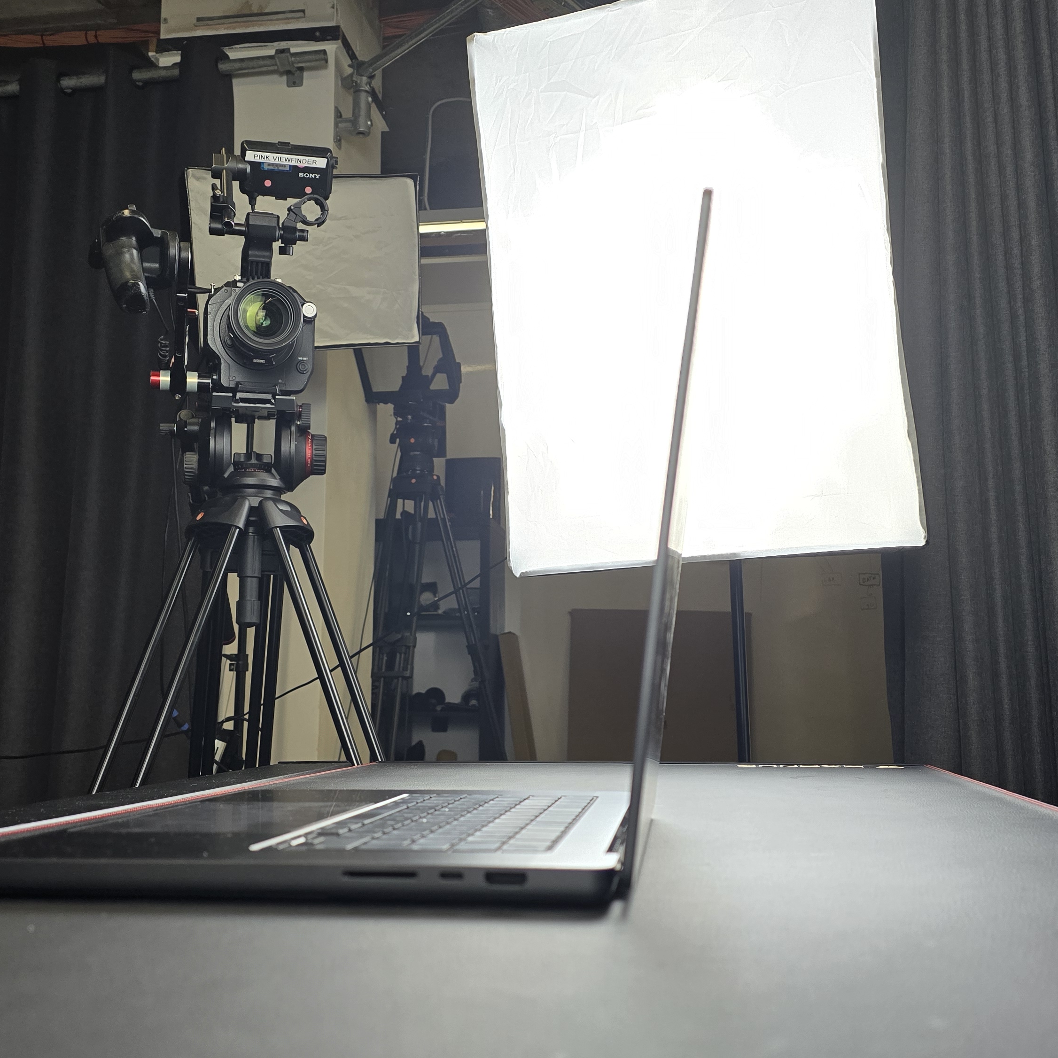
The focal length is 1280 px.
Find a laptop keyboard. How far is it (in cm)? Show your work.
Position in the image: (456, 824)
Edges: (283, 846), (595, 797)
Size in pixels = √((595 - 283)² + (846 - 797)²) = 316 px
True size ≈ 11.2 cm
Depth = focal length · true size / size in pixels = 1280 · 11.2 / 316 = 45.4 cm
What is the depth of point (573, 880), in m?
0.387
